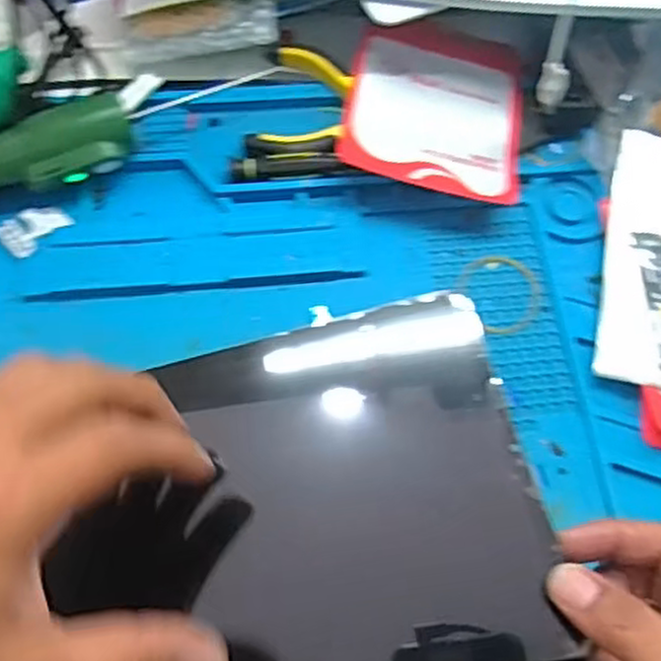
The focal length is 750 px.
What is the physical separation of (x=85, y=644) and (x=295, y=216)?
0.264 m

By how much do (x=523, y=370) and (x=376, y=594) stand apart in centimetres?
40.0

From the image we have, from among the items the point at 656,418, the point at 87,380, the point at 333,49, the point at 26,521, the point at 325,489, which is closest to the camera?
the point at 26,521

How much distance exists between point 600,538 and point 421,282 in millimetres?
172

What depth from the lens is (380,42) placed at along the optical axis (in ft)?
1.557

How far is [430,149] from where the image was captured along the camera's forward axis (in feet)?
1.454

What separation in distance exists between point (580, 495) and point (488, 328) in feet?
0.341

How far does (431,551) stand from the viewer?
28.18 inches

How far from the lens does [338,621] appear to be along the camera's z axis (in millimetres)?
731

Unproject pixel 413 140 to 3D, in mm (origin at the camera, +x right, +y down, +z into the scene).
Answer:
(49, -112, 443)

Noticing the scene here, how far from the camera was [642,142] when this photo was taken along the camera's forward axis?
450 mm

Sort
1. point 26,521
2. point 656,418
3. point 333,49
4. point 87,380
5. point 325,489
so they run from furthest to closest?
point 325,489
point 333,49
point 656,418
point 87,380
point 26,521

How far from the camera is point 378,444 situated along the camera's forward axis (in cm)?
74.7

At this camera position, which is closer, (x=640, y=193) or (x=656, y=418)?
(x=656, y=418)

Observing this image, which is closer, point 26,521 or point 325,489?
point 26,521

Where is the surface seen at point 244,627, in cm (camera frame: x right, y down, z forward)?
(-8.6, 29.7, 73.7)

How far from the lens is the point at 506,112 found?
0.470 metres

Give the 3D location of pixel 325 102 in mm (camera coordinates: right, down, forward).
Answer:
(-3, -142, 467)

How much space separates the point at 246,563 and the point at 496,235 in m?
0.460

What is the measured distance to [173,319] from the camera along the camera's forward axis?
16.26 inches

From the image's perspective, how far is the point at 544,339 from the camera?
0.418m

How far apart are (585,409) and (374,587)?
0.404 metres
